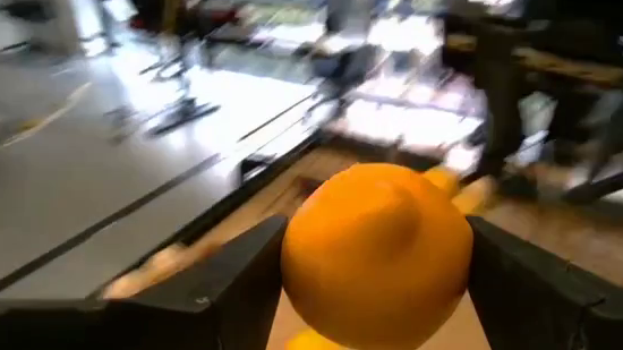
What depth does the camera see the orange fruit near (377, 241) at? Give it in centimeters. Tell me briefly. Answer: That's 8.3 cm.
